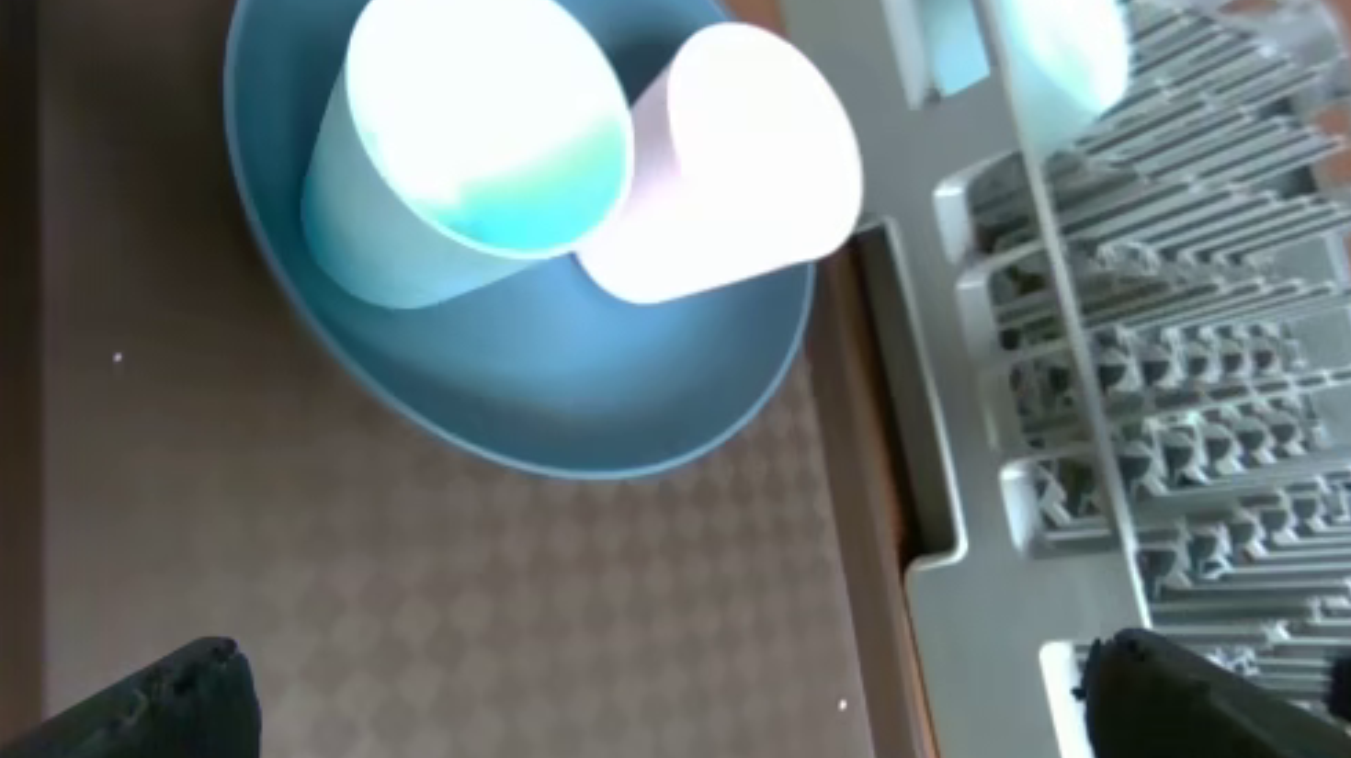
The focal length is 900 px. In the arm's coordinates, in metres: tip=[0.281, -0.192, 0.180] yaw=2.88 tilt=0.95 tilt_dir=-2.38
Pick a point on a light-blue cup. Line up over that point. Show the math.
Light-blue cup: at (472, 161)
Spot straight below the gripper: (246, 660)
Gap right in the picture ≈ 0.037 m
Gap up in the picture ≈ 0.148 m
Picture right, in the arm's axes = (cos(yaw), sin(yaw)) = (cos(2.88), sin(2.88)) = (-0.966, 0.259)
Picture up, in the arm's axes = (-sin(yaw), cos(yaw)) = (-0.259, -0.966)
Move = gap right × picture right + gap up × picture up = 0.037 × (-0.966, 0.259) + 0.148 × (-0.259, -0.966) = (-0.074, -0.133) m
Target = tip + move = (0.281, -0.192) + (-0.074, -0.133) = (0.207, -0.325) m
Length of the move = √((-0.074)² + (-0.133)²) = 0.152 m
Lined up before the move (within 0.02 m)? 0.152 ≥ 0.02, so no
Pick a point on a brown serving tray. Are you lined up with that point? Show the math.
Brown serving tray: at (583, 668)
Spot straight below the gripper: (246, 660)
Gap right in the picture ≈ 0.103 m
Gap up in the picture ≈ -0.002 m
Picture right, in the arm's axes = (cos(yaw), sin(yaw)) = (cos(2.88), sin(2.88)) = (-0.966, 0.259)
Picture up, in the arm's axes = (-sin(yaw), cos(yaw)) = (-0.259, -0.966)
Move = gap right × picture right + gap up × picture up = 0.103 × (-0.966, 0.259) + (-0.002) × (-0.259, -0.966) = (-0.099, 0.029) m
Target = tip + move = (0.281, -0.192) + (-0.099, 0.029) = (0.182, -0.163) m
Length of the move = √((-0.099)² + 0.029²) = 0.103 m
Lined up (within 0.02 m)? 0.103 ≥ 0.02, so no
